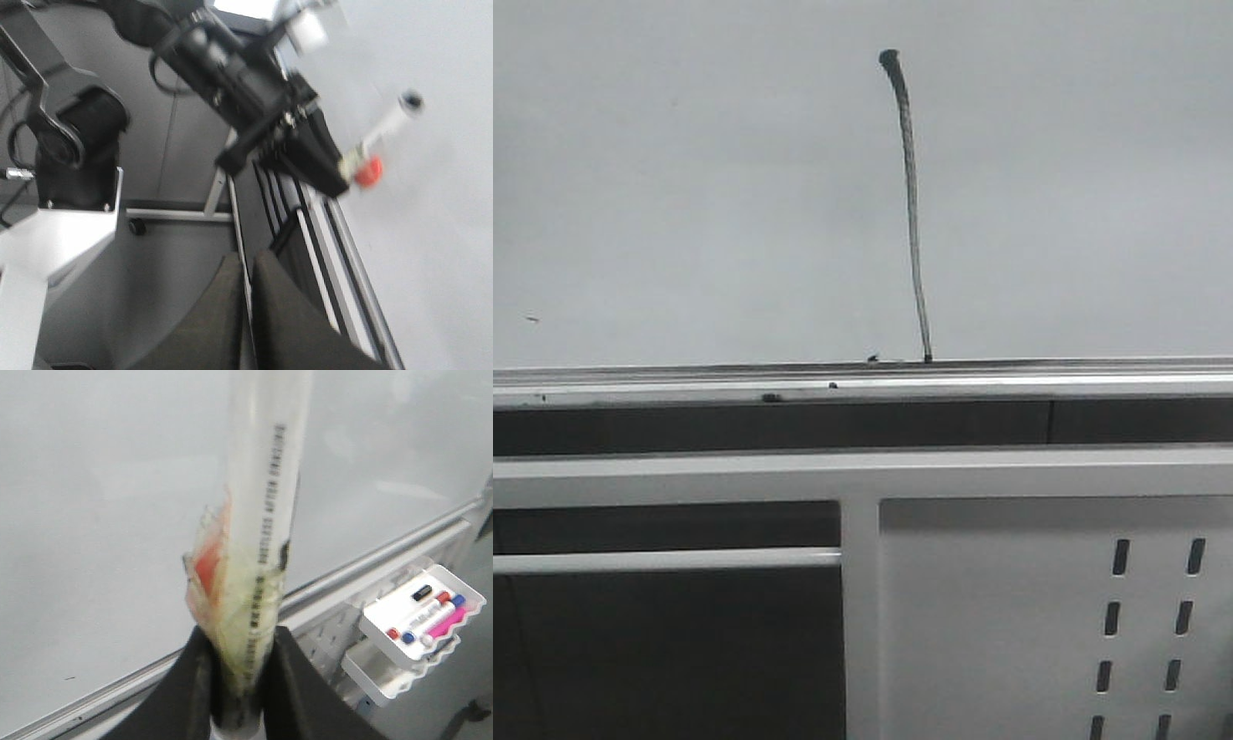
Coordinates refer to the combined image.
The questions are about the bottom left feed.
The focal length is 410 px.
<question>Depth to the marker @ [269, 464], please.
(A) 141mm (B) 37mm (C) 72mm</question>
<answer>C</answer>
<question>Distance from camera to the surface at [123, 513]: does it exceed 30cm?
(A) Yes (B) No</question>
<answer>B</answer>
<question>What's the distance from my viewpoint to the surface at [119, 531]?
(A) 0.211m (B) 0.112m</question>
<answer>A</answer>
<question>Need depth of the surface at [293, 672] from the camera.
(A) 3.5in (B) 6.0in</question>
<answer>A</answer>
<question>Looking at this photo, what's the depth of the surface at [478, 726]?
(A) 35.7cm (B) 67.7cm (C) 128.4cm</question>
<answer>C</answer>
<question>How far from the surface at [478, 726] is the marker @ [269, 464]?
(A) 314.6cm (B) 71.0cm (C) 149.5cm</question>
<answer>C</answer>
